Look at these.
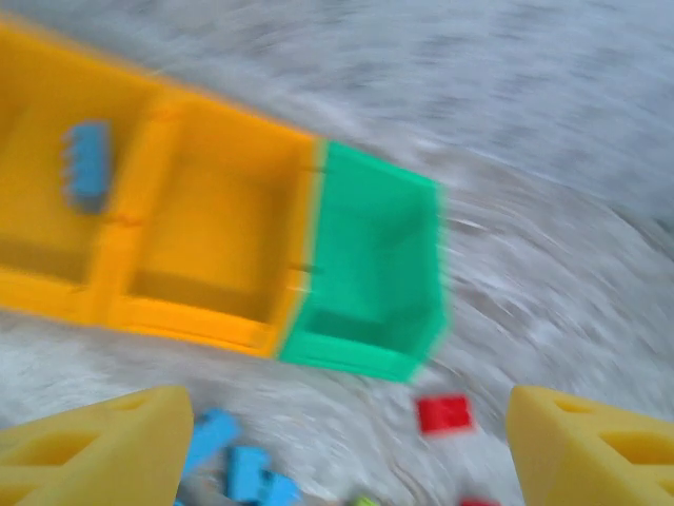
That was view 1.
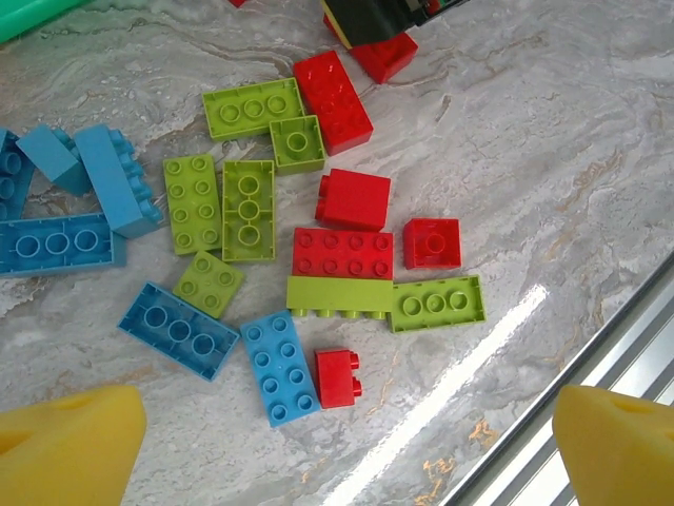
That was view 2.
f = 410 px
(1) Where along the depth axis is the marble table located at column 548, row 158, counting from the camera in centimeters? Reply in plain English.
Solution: Roughly 31.1 centimeters.
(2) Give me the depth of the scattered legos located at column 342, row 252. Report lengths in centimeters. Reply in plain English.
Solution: 26.3 centimeters from the camera.
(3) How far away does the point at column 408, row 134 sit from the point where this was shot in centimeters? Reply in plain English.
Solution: Estimated at 30.0 centimeters.
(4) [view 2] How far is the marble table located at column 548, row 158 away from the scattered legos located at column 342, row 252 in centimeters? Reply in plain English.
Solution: roughly 17.8 centimeters
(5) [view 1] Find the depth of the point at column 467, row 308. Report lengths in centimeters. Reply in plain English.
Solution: Around 45.4 centimeters.
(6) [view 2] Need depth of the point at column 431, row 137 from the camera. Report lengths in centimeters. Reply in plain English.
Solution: 30.2 centimeters or so.
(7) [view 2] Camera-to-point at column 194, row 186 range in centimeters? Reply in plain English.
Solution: About 26.7 centimeters from the camera.
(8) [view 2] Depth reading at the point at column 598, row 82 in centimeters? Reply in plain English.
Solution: Its depth is about 32.6 centimeters.
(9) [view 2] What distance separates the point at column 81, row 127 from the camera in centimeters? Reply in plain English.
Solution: About 27.3 centimeters from the camera.
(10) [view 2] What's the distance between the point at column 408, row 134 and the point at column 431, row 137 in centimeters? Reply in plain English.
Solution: They're about 1.7 centimeters apart.
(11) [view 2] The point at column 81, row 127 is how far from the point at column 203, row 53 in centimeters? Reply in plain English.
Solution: 9.7 centimeters
